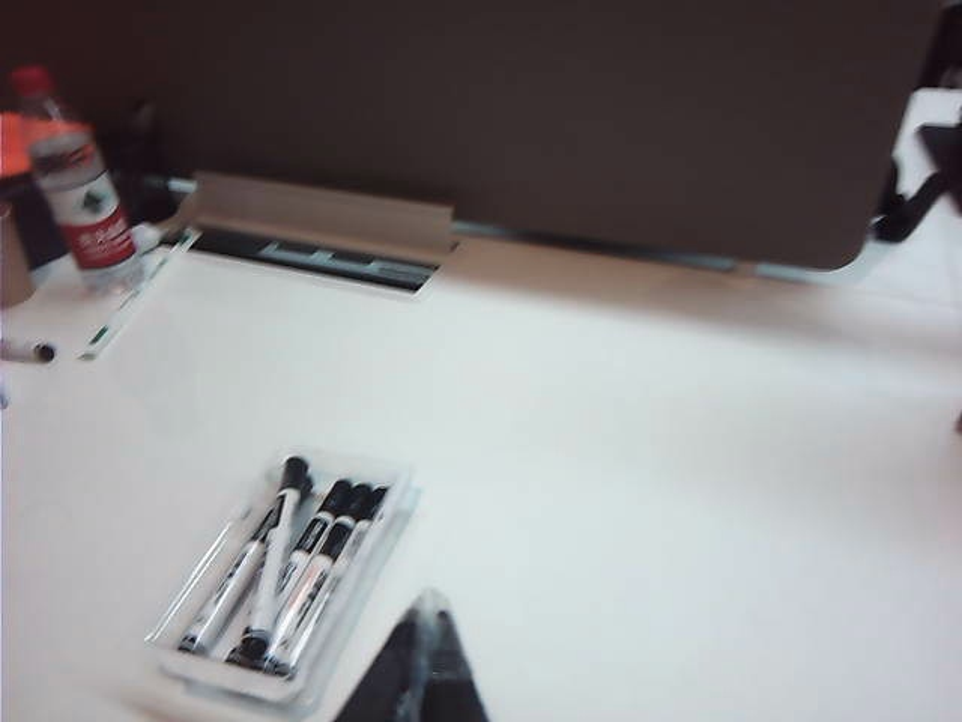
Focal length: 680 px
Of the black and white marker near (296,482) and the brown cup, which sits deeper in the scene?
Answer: I think the brown cup.
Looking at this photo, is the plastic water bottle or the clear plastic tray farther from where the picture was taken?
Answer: My answer is the plastic water bottle.
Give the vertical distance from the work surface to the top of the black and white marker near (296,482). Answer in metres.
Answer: It reaches 0.035 m.
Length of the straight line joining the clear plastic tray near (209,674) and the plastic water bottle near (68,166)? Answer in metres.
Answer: They're about 0.529 m apart.
